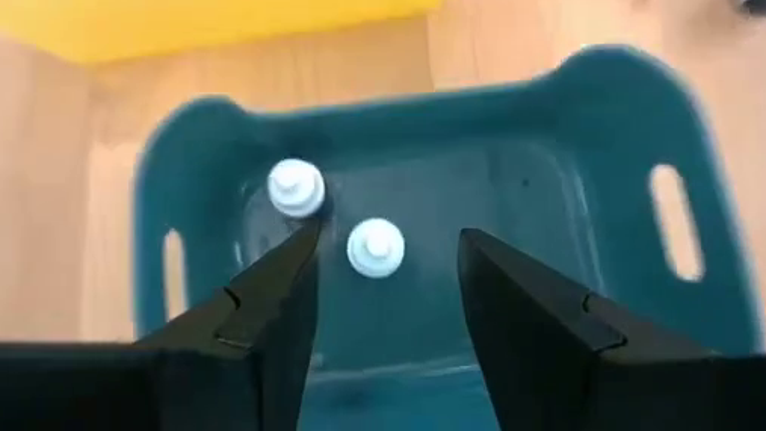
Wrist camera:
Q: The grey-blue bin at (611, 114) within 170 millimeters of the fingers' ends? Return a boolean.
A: True
